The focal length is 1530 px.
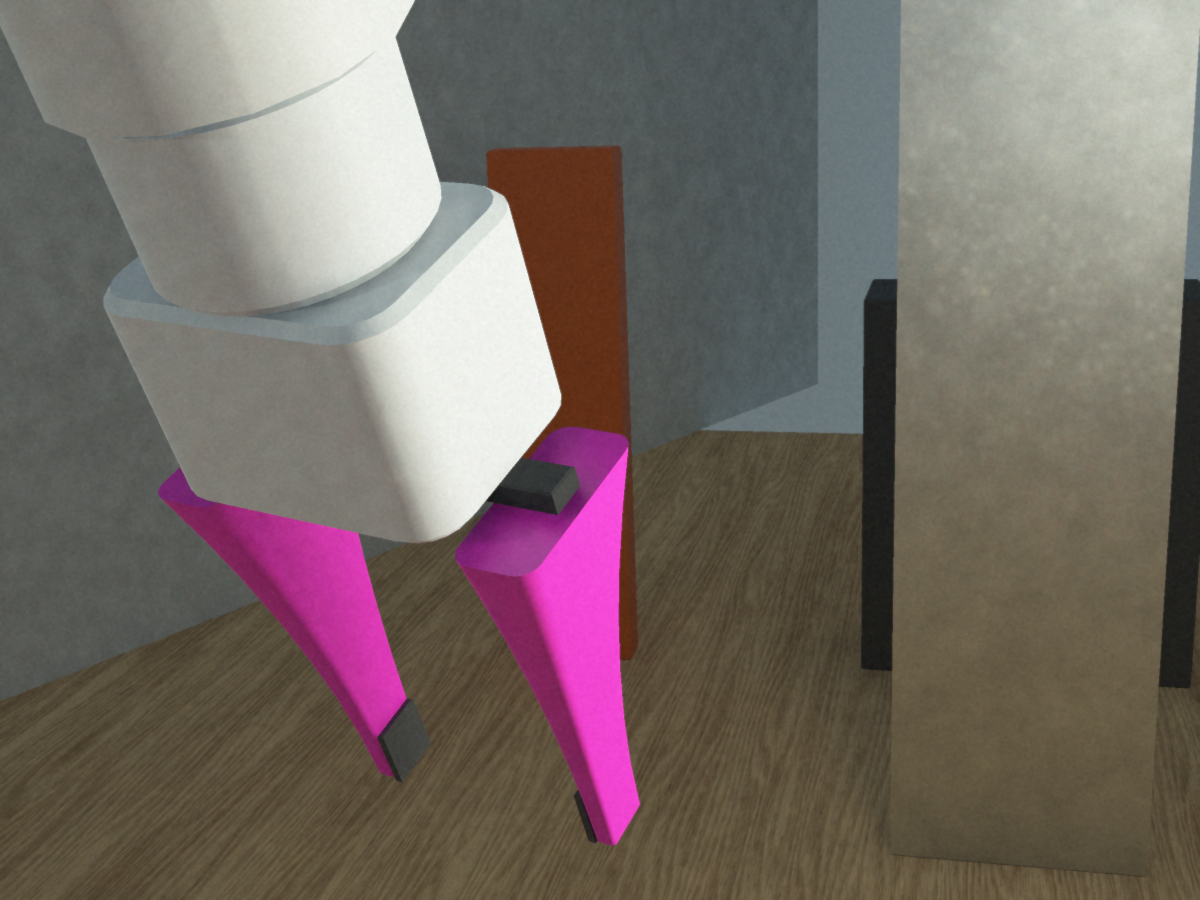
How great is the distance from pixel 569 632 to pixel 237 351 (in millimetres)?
92

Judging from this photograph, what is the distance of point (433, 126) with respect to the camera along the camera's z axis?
340.6 centimetres

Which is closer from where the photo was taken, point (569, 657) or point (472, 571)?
point (472, 571)

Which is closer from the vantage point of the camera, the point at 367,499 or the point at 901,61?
the point at 367,499

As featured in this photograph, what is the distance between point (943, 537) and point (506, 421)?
5.689ft

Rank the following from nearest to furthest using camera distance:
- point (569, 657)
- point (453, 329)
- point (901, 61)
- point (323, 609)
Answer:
point (453, 329) → point (569, 657) → point (323, 609) → point (901, 61)

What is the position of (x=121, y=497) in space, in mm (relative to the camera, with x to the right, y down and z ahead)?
(-904, 90, 2883)

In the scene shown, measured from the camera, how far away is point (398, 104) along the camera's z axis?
0.28 m

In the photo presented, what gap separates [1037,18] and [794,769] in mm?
1178

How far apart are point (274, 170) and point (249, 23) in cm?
2.7

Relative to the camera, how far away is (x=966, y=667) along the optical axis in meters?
2.01

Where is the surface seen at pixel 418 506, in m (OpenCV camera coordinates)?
(-0.035, 0.011, 0.292)

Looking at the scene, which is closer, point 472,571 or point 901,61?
point 472,571

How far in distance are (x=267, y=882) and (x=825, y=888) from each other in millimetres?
763

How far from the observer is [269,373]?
0.28m

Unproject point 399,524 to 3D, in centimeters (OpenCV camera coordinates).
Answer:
(-3.9, 1.4, 29.5)

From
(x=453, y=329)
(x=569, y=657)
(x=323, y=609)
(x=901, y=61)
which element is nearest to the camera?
(x=453, y=329)

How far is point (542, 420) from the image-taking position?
1.042 ft

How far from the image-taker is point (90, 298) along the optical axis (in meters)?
2.77

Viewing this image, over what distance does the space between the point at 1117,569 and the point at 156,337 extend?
1.80 metres

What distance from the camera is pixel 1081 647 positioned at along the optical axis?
6.457 feet

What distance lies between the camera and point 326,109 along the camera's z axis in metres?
0.26

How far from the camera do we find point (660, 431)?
4.26 meters
